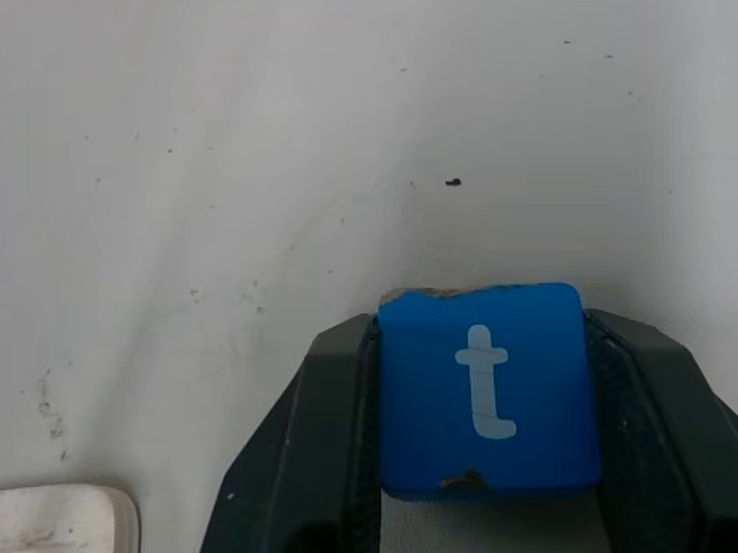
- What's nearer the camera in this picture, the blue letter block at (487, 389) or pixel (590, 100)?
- the blue letter block at (487, 389)
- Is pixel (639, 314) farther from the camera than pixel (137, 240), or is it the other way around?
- pixel (137, 240)
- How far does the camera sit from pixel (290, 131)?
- 4.9 inches
